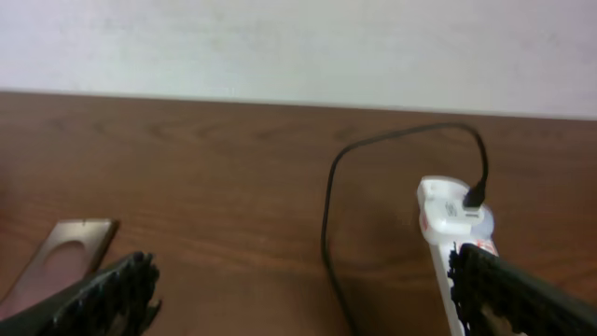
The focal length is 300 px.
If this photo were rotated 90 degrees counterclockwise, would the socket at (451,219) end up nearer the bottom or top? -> top
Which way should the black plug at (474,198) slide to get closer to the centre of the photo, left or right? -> left
